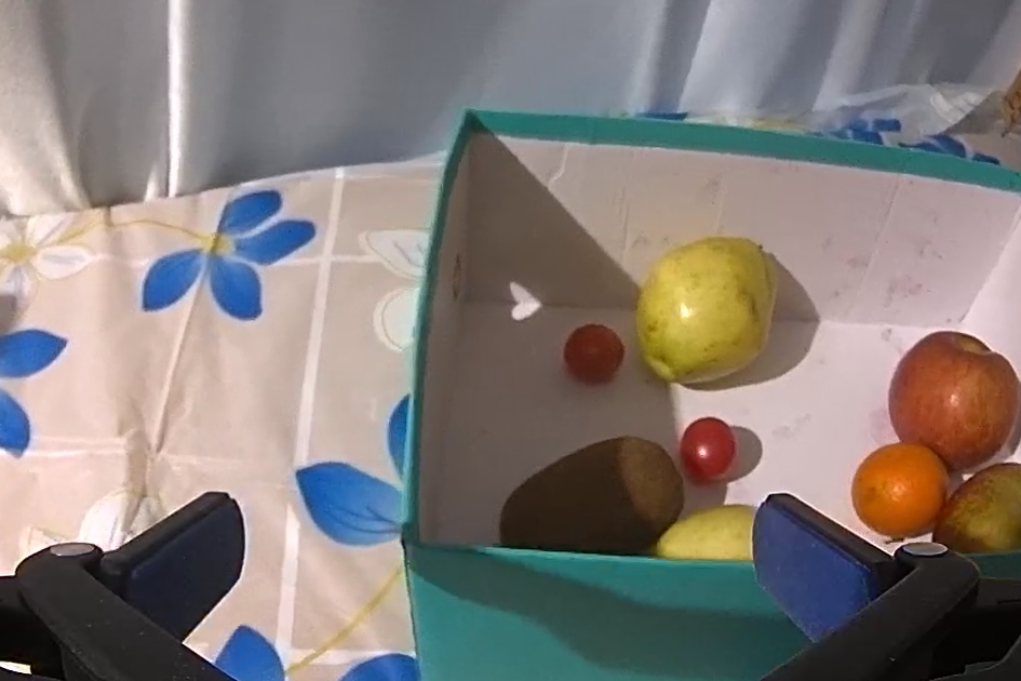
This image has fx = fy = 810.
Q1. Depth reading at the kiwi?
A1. 27.8 cm

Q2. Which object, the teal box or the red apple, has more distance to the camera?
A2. The red apple

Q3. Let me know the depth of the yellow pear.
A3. 33.3 cm

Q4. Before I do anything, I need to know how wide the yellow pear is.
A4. 6.2 cm

